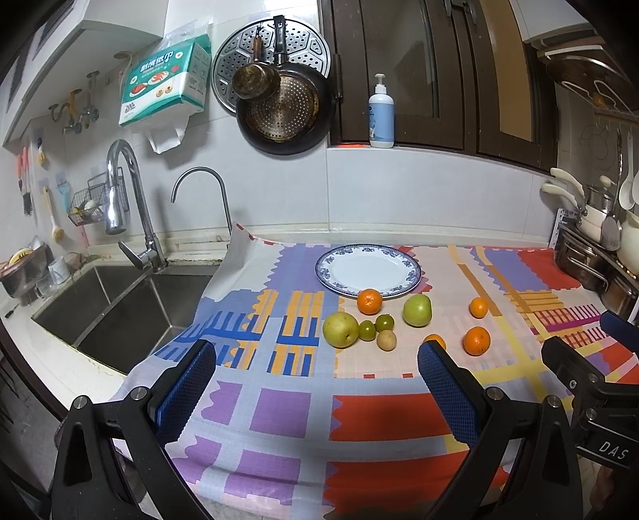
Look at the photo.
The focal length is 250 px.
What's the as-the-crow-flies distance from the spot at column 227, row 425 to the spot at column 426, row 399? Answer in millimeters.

Estimated: 232 mm.

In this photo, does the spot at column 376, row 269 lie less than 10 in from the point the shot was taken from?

no

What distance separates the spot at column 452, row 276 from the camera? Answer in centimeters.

I'd say 46.8 cm.

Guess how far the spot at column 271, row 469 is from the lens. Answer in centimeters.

It's roughly 18.0 cm from the lens.

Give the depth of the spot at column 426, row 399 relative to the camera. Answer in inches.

The spot at column 426, row 399 sits about 9.5 in away.

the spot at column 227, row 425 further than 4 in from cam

yes

